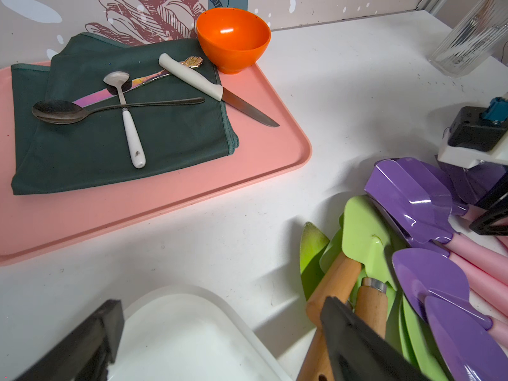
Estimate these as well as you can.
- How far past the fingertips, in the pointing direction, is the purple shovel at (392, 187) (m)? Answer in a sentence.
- Along the tool axis, the purple shovel at (392, 187) sits beyond the tool tip by 0.159 meters.
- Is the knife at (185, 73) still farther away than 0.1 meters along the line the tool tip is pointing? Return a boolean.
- True
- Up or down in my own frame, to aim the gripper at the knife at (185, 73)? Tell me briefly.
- Move the gripper up.
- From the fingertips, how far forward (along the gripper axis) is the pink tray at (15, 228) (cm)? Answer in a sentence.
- The fingertips would draw even with the pink tray at (15, 228) after a forward move of 10.8 centimeters.
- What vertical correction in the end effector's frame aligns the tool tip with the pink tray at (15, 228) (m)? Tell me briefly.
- Move 0.041 meters down.
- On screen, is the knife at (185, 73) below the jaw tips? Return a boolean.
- False.
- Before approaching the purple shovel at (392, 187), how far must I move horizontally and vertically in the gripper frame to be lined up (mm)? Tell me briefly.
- It's 198 millimeters right and 25 millimeters down.
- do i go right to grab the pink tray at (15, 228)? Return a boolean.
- False
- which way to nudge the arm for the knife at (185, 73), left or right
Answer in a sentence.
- Relative to the gripper, the knife at (185, 73) is on the left.
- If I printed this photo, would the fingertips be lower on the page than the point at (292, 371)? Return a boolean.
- False.
